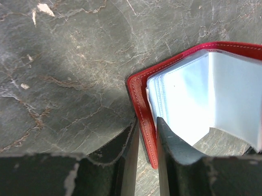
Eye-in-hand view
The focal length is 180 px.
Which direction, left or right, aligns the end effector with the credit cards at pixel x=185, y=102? right
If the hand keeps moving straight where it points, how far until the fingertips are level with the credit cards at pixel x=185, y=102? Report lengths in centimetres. 2.2 centimetres
